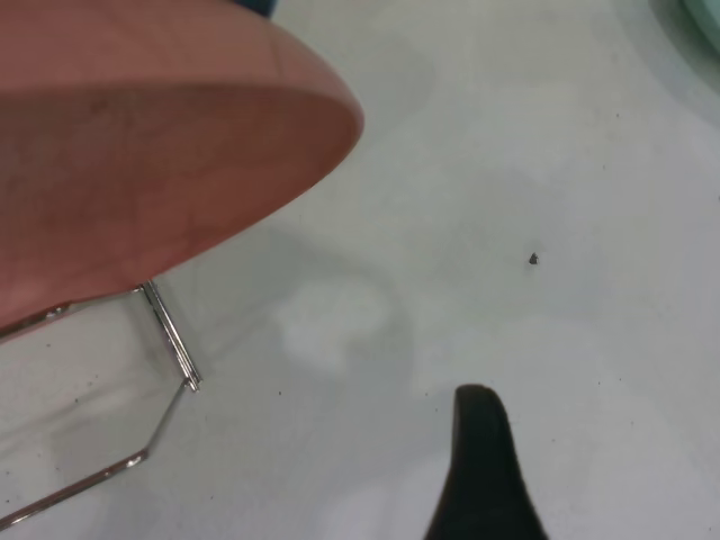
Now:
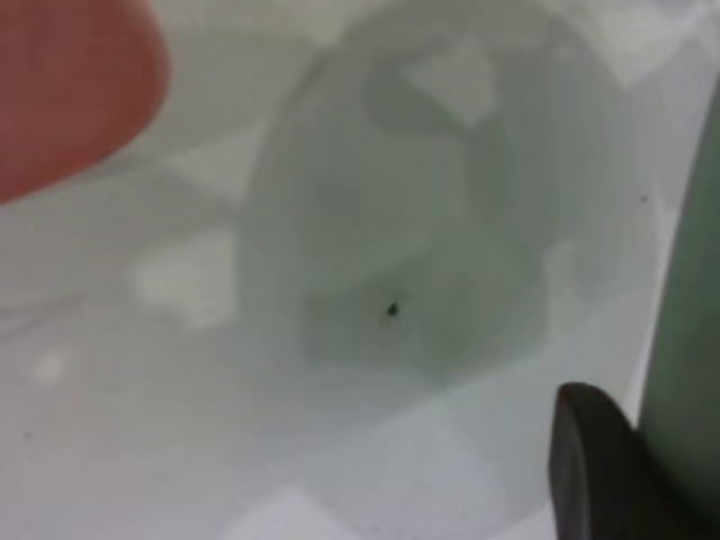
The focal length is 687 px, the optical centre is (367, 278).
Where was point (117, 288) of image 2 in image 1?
[317, 285]
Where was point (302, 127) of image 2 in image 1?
[429, 133]
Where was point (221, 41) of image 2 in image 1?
[356, 81]
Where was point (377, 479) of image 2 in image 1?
[543, 407]
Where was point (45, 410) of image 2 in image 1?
[285, 382]
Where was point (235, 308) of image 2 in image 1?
[404, 286]
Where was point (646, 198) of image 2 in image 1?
out of view
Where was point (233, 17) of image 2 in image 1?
[362, 60]
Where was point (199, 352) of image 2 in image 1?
[383, 324]
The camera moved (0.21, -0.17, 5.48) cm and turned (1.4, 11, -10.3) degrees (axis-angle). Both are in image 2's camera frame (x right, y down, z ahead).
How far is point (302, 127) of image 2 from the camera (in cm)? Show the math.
In image 1: (429, 133)
Lens distortion: small
With the camera's turn undone = (429, 133) rotated by (-1.4, -11, 10.3) degrees = (321, 152)
Shift in y = 152 - 127 = 25 px
Pixels from centre = 152 - 278 = -126 px
Depth = (focal length * move down - pixels from centre * move ahead) / shift = (687 * (-0.17) - (-126) * 5.48) / 25 = (-116.79 - (-690.48)) / 25 = 573.69 / 25 = 22.9 cm
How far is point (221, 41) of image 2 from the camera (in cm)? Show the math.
In image 1: (356, 81)
Lens distortion: small
With the camera's turn undone = (356, 81) rotated by (-1.4, -11, 10.3) degrees = (258, 85)
Shift in y = 85 - 41 = 44 px
Pixels from centre = 85 - 278 = -193 px
Depth = (focal length * move down - pixels from centre * move ahead) / shift = (687 * (-0.17) - (-193) * 5.48) / 44 = (-116.79 - (-1057.64)) / 44 = 940.85 / 44 = 21.4 cm
